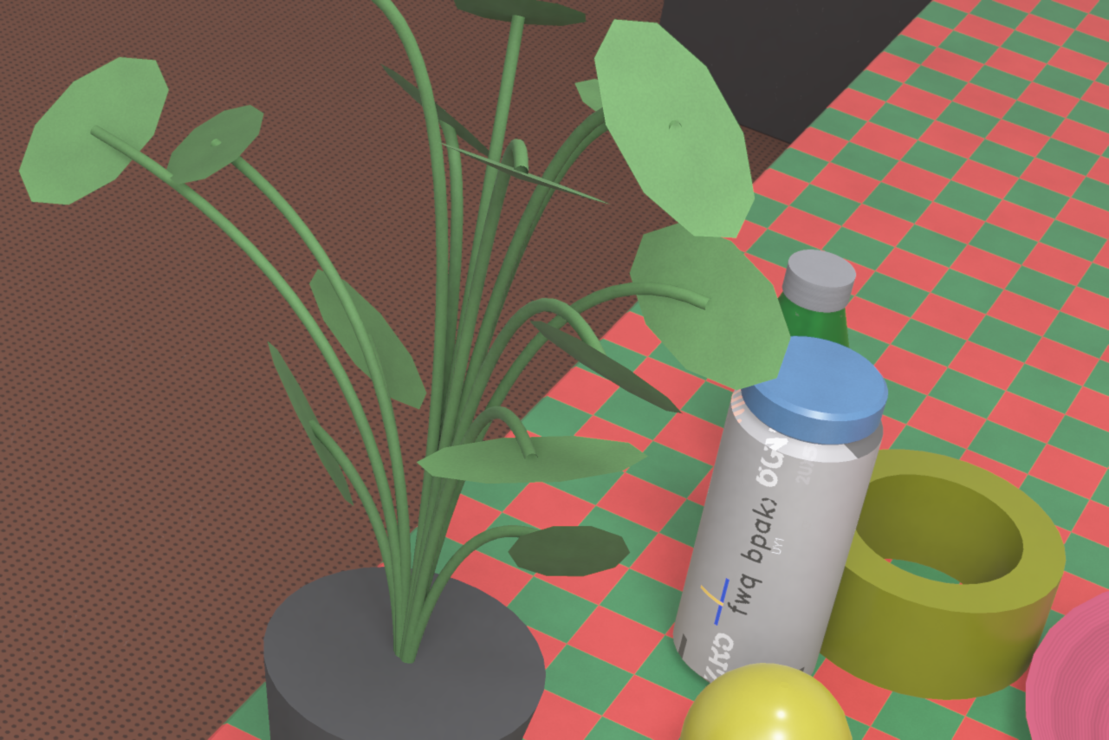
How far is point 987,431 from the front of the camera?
4.203 ft

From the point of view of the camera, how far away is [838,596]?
3.604 feet

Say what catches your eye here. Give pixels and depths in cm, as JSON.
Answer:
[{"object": "jar", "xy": [781, 512], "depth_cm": 102.6}]

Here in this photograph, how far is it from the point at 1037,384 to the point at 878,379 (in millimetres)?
318

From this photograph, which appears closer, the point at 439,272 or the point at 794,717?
the point at 439,272

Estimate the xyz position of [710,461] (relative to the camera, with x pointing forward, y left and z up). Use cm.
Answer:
(122.1, -7.3, -4.3)

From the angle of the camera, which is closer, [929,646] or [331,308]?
[331,308]

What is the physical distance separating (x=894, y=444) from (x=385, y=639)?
39.8cm

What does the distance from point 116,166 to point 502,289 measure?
0.567 ft

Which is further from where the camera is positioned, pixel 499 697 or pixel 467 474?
pixel 499 697

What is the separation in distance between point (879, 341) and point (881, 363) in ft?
0.07

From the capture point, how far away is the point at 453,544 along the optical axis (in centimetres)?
113.6

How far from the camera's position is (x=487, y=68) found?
313.8 cm

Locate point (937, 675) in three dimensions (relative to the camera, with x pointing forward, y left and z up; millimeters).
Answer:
(1096, -161, -128)

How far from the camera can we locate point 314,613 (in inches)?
37.04

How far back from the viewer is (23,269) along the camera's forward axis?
2.61 metres

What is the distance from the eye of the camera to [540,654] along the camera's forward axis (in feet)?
3.09

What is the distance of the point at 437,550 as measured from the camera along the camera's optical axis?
0.90 metres
